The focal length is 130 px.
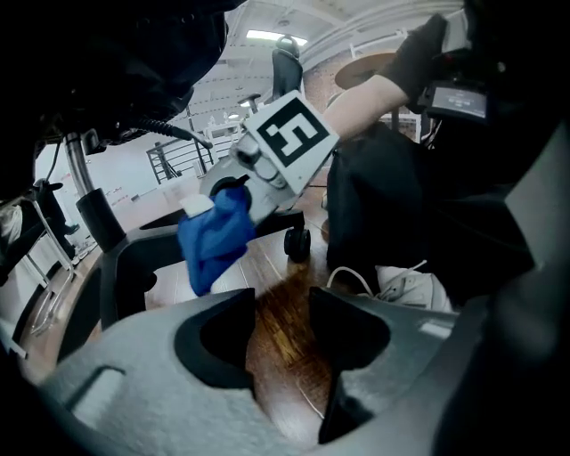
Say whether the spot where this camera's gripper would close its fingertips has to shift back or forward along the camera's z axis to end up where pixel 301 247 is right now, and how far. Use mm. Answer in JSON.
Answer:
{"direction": "forward", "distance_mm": 131}

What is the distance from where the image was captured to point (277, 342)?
15.1 centimetres

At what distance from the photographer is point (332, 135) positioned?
10.2cm

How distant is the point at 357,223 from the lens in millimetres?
203

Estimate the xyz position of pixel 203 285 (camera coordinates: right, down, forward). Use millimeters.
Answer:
(-84, 63, 122)

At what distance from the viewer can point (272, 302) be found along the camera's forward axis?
204 millimetres

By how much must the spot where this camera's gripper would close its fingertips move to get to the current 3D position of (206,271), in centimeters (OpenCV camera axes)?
(-8.8, -0.6, 1.3)

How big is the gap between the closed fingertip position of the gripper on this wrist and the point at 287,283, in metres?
0.133

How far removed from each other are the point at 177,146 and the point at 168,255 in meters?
3.230

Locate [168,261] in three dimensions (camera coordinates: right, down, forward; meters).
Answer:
(-0.160, 0.050, 0.150)

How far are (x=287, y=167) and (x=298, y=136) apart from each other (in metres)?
0.031

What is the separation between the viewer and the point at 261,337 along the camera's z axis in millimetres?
158

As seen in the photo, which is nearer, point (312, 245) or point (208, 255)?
point (208, 255)

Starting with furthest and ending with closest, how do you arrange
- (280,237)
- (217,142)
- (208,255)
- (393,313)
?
(217,142), (280,237), (208,255), (393,313)

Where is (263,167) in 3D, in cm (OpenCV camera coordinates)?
(-2.2, -6.1, 13.4)

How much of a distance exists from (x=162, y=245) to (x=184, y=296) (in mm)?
166

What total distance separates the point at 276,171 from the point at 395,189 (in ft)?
0.543

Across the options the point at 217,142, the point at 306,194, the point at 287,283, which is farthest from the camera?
the point at 217,142

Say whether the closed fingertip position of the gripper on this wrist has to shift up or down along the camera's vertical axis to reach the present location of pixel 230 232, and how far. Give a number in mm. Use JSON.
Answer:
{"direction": "up", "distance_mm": 47}

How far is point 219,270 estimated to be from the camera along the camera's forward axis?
0.130 metres

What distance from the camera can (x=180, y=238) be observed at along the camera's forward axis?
128mm

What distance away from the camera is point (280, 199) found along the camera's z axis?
0.499 ft

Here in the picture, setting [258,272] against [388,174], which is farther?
[258,272]

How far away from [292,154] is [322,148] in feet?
0.091

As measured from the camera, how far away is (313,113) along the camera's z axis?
0.099 metres

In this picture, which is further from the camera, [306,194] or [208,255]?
[306,194]

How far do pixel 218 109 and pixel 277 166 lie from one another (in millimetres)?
4009
